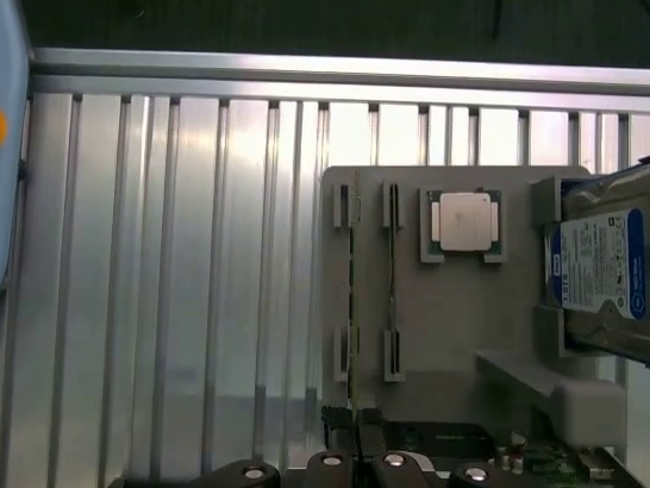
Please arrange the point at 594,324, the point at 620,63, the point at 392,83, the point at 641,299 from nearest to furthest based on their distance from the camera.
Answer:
1. the point at 641,299
2. the point at 594,324
3. the point at 392,83
4. the point at 620,63

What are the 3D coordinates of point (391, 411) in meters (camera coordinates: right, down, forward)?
(0.050, 0.125, 0.349)

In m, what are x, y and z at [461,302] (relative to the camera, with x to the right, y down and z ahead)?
(0.104, 0.045, 0.355)

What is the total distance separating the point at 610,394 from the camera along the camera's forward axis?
217mm

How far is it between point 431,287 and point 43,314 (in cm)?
30.3

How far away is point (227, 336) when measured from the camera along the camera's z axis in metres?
0.365

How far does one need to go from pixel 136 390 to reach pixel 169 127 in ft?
0.687

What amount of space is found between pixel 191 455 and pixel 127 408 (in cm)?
6.1

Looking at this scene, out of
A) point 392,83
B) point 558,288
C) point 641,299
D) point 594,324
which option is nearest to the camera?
point 641,299

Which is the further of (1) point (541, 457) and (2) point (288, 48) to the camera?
(2) point (288, 48)

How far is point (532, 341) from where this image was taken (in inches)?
13.89

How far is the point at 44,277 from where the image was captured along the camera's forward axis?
0.368 metres

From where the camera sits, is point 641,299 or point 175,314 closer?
point 641,299

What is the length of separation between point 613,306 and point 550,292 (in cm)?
7.6

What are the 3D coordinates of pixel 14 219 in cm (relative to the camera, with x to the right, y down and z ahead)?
(-24.2, -1.9, 36.5)

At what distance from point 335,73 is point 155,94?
0.145 m

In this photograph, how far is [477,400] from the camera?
351 mm

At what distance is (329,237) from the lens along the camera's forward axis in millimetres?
363

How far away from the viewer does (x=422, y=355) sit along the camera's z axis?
353mm

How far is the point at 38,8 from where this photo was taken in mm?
1239

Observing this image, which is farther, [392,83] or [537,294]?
[392,83]

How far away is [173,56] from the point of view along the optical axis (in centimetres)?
37.8

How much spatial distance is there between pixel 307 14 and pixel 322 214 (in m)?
1.048
